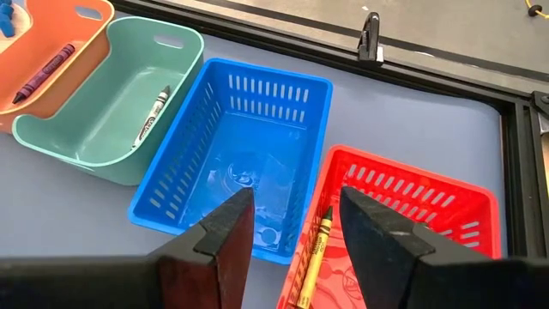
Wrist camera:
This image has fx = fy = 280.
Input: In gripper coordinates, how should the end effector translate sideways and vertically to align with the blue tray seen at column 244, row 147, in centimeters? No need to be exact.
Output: Left: 4 centimetres / down: 3 centimetres
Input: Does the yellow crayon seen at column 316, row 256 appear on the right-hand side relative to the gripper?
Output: Yes
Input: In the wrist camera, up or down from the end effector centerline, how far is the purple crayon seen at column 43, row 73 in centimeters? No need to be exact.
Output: Up: 3 centimetres
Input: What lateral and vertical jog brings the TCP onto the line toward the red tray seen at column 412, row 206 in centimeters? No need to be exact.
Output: Right: 10 centimetres / down: 6 centimetres
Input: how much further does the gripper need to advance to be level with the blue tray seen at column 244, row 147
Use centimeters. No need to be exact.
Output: 15 centimetres
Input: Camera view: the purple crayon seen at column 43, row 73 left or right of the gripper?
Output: Left
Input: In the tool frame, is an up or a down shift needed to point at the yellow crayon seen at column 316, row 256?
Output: Down
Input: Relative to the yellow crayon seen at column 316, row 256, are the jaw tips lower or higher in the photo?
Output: Higher
